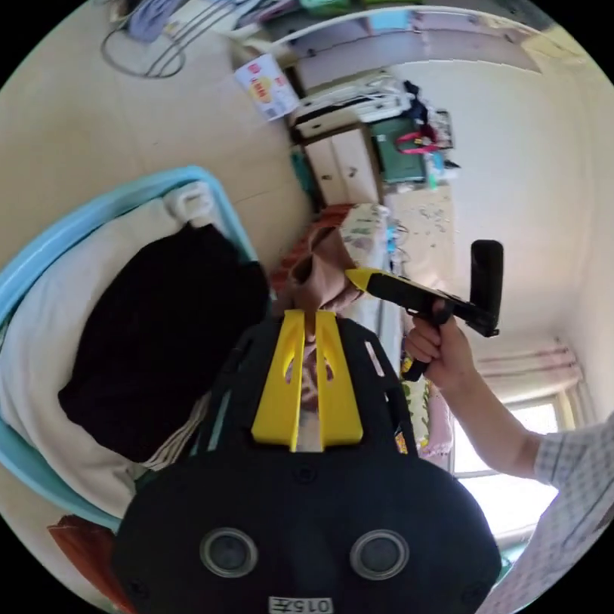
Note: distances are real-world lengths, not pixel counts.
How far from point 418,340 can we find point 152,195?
0.377 meters

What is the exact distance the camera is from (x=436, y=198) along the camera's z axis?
51.58 inches

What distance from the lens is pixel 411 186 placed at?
117.6 cm

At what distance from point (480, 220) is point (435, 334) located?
1.804m

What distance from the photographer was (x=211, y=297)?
25.3 cm

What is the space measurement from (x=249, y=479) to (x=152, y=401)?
0.212 meters

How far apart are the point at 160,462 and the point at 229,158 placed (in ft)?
2.656

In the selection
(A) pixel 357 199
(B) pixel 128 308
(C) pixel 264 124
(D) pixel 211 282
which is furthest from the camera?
(A) pixel 357 199

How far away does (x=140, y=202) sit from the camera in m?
0.199

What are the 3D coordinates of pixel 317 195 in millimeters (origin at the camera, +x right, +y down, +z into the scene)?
(61, -648, 1142)

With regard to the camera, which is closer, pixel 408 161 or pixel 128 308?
pixel 128 308

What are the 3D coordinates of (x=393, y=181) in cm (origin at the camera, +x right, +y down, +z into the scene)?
(53.7, -78.4, 112.7)

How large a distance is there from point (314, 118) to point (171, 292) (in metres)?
1.214

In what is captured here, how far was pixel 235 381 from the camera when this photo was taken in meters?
0.077

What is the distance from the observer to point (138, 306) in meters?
0.183

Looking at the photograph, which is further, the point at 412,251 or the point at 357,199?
the point at 412,251

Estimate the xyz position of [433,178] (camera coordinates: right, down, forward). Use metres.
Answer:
(0.779, -0.795, 1.032)

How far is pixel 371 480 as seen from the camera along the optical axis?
4.3 cm

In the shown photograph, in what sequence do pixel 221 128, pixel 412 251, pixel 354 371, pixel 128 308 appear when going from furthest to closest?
pixel 412 251
pixel 221 128
pixel 128 308
pixel 354 371

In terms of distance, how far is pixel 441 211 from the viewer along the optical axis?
1.361 meters

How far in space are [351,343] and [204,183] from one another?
299 mm

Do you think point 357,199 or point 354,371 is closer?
point 354,371

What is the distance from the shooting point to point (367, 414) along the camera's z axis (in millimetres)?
65
